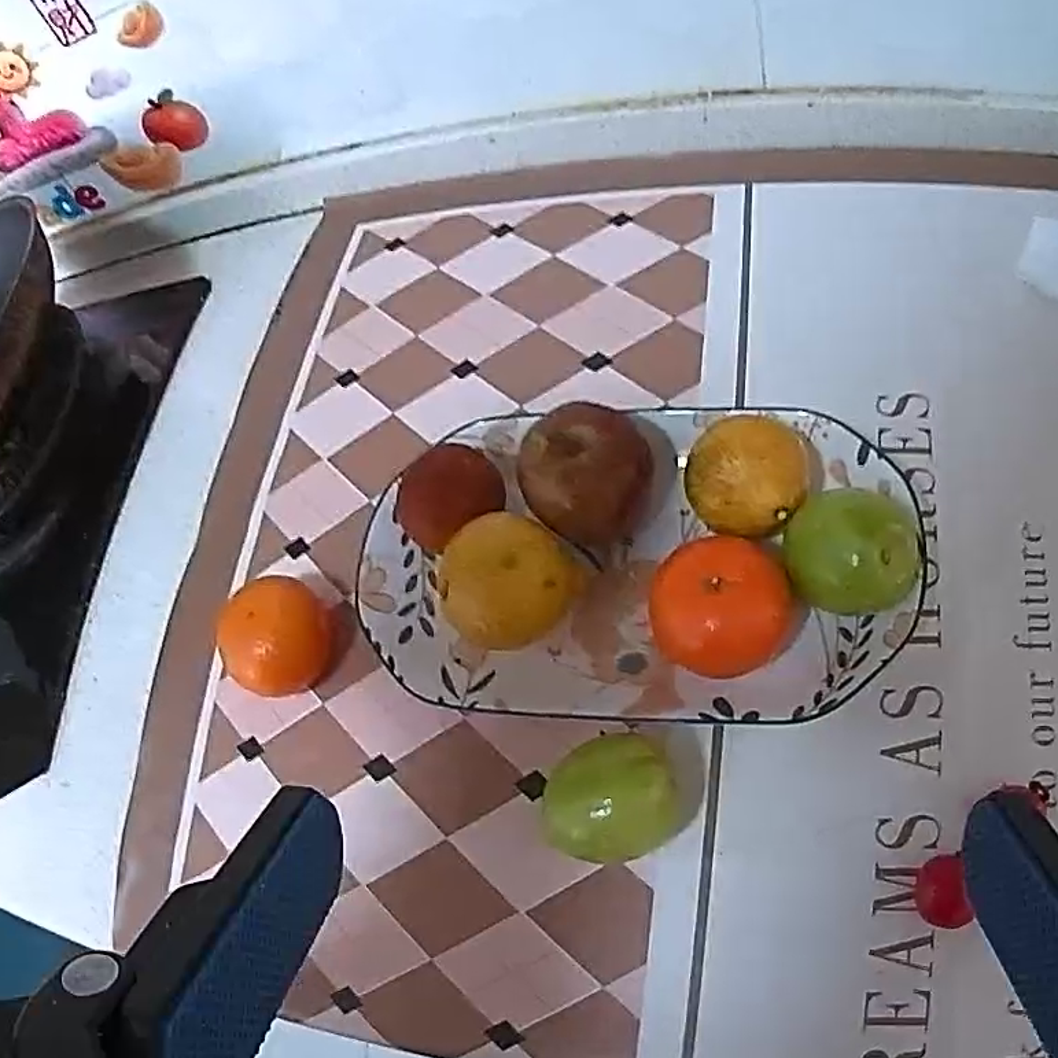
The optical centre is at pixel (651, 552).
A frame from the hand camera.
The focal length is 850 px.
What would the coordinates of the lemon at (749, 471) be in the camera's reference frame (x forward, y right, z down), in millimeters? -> [369, 44, -41]
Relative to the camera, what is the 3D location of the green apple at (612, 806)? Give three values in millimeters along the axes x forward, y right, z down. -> [334, -15, 98]
